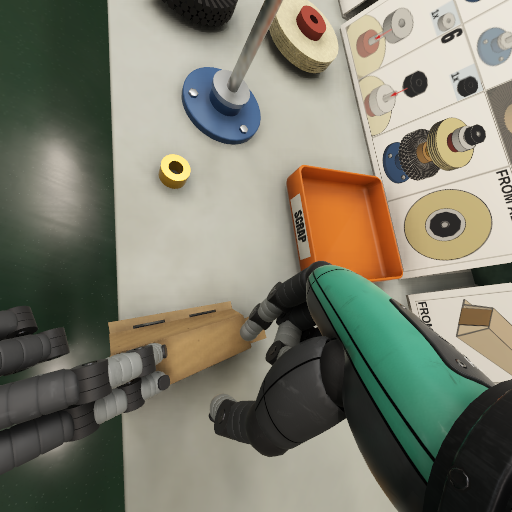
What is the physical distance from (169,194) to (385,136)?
1.056 ft

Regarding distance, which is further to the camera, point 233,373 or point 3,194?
point 3,194

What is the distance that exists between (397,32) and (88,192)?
1.03 metres

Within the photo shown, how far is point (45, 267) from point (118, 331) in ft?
2.97

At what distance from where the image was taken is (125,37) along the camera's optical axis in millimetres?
266

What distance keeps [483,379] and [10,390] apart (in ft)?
0.57

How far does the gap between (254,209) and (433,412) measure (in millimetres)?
245

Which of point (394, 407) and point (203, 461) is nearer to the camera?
point (394, 407)

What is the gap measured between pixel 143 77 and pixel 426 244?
378 millimetres

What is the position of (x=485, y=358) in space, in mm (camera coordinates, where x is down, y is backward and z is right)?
(120, -313, 268)

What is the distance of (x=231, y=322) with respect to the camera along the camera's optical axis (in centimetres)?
22.1

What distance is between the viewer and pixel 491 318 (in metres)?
0.31

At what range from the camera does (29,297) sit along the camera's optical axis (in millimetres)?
852

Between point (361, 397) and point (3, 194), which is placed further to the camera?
point (3, 194)

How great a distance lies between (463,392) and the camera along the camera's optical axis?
0.07 m

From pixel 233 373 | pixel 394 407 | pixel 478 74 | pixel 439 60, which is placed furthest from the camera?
pixel 439 60

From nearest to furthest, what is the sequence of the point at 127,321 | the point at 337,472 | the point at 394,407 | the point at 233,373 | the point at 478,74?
the point at 394,407, the point at 127,321, the point at 233,373, the point at 337,472, the point at 478,74

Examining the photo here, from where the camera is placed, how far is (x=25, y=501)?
0.75m

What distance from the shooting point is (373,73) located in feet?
1.32

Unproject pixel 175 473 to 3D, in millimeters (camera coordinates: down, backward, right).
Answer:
(163, -201, -60)

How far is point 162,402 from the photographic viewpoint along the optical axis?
20.8 centimetres

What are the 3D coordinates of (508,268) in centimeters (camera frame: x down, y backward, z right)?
(2.0, -41.9, 39.4)

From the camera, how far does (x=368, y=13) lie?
1.365 feet
